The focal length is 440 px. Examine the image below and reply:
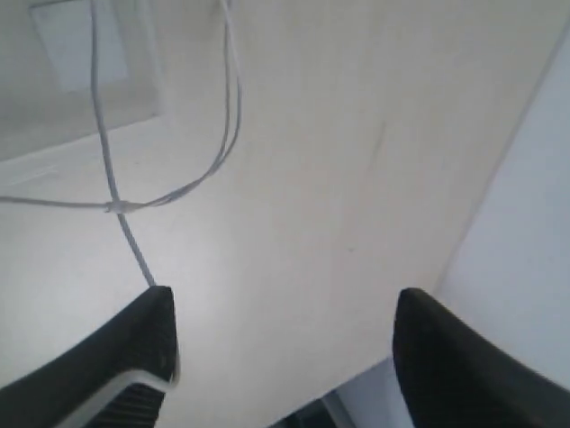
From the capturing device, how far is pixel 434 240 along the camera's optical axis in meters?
0.458

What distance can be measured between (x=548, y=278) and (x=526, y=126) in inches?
5.27

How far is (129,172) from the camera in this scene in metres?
0.206

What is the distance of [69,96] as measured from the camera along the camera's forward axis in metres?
0.167

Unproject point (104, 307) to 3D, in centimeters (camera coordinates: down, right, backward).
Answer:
(5.4, -10.5, -26.3)

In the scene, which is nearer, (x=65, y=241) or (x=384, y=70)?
(x=65, y=241)

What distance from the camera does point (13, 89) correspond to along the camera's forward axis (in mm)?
155

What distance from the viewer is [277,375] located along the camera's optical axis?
19.32 inches

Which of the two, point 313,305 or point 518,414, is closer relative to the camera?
point 518,414

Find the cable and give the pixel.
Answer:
(116, 206)

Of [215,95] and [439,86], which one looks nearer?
[215,95]

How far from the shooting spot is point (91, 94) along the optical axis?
0.171m

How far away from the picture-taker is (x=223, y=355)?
15.35 inches

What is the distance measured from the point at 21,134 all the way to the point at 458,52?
238 mm

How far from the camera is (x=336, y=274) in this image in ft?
1.295

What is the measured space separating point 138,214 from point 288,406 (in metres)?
0.447

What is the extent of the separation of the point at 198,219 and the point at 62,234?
2.73 inches

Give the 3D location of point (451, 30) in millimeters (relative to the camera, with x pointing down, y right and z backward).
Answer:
(-105, 95, -251)
